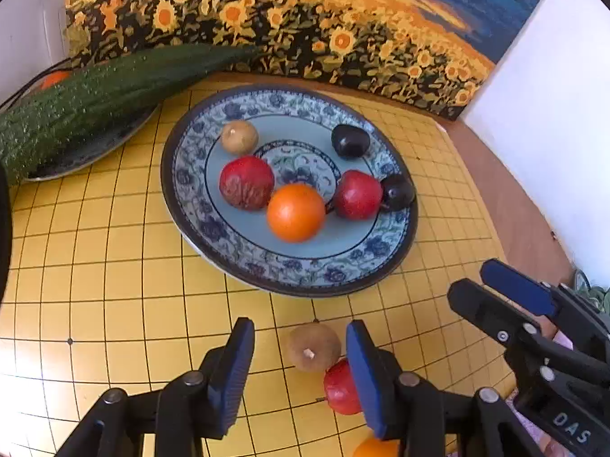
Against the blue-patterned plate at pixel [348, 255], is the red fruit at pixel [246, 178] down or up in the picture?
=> up
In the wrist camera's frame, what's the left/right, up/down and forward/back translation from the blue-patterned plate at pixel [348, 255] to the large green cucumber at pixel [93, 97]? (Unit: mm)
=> 155mm left; 96mm up; 56mm back
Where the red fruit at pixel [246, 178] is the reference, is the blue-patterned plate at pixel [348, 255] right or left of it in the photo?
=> right
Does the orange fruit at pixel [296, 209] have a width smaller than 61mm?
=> yes
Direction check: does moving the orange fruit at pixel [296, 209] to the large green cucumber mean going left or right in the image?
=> left
